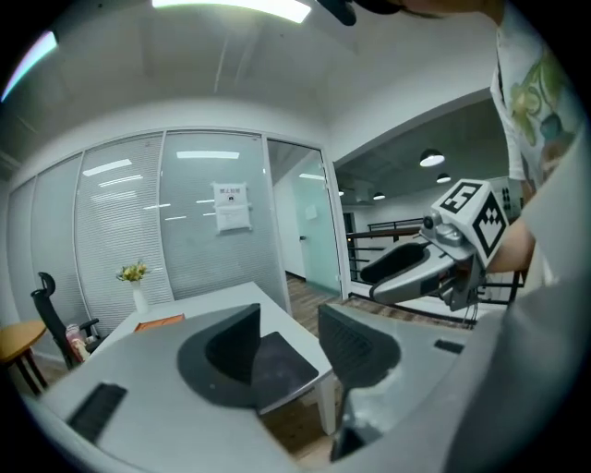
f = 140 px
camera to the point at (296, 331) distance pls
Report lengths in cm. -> I'd estimate 47.1 centimetres.
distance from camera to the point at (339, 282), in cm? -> Estimated at 203.6 centimetres.
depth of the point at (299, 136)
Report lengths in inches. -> It's roughly 69.6 inches from the lens.
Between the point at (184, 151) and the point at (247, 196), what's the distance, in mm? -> I'd say 803 millimetres.
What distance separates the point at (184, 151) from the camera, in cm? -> It's roughly 103.0 centimetres from the lens.
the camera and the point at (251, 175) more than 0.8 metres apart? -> Yes
